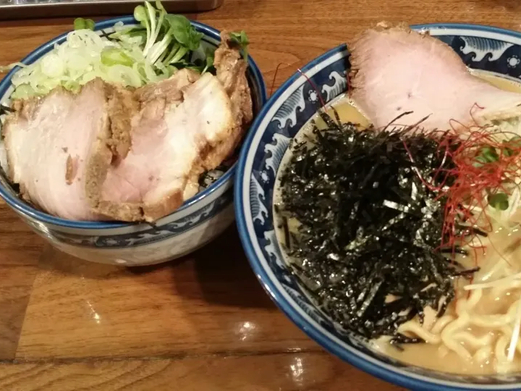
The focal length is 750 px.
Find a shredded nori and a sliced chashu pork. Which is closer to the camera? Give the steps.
Shredded nori: pixel (369, 224), depth ≈ 32.8 cm
Sliced chashu pork: pixel (446, 87), depth ≈ 37.4 cm
Comparison: 32.8 < 37.4
Answer: shredded nori
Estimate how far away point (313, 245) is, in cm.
33.3
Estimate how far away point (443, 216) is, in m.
0.34
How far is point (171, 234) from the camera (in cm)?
32.4
